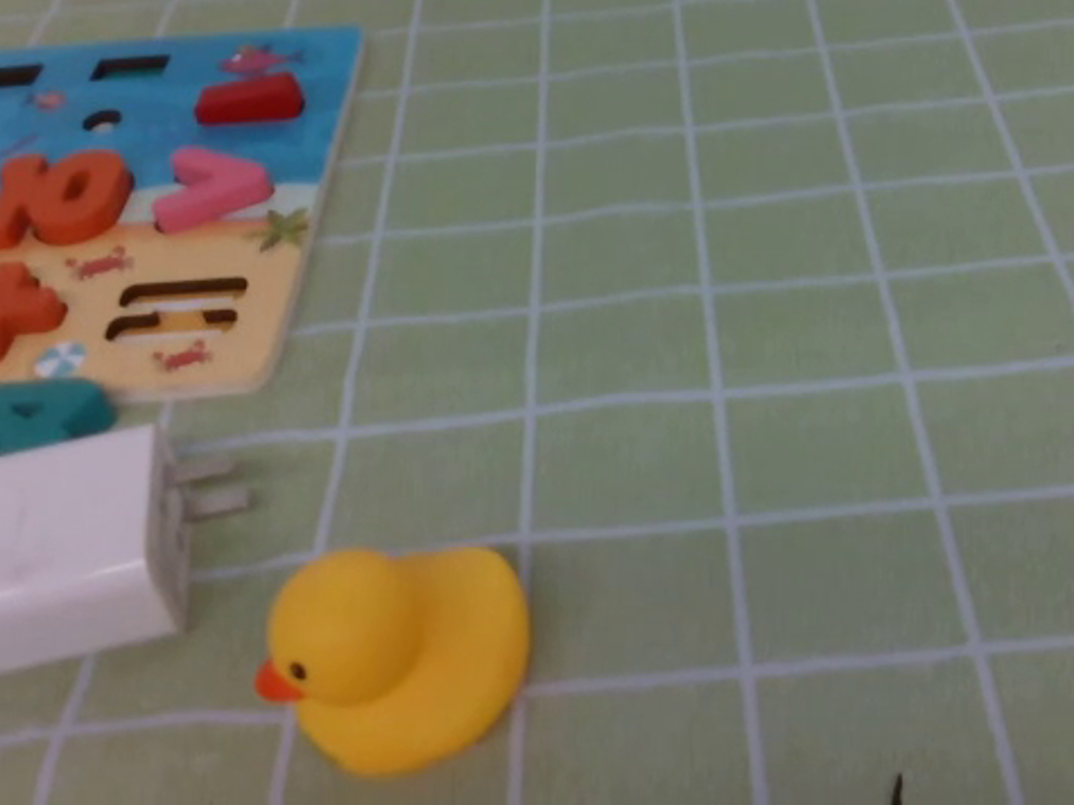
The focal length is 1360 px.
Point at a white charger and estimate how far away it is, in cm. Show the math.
Location: (59, 555)
Edges: (70, 441), (115, 646)
Apparent size = √((115 − 70)² + (646 − 441)²) = 210 px
Actual size ≈ 4.4 cm
Distance = focal length × actual size / apparent size = 1360 × 4.4 / 210 = 28.5 cm
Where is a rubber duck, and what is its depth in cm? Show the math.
Location: (399, 652)
Edges: (265, 664), (525, 659)
Apparent size = √((525 − 265)² + (664 − 659)²) = 260 px
Actual size ≈ 4.6 cm
Distance = focal length × actual size / apparent size = 1360 × 4.6 / 260 = 24.1 cm
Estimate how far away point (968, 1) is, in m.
0.419
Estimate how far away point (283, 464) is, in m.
0.308
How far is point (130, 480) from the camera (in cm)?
27.7
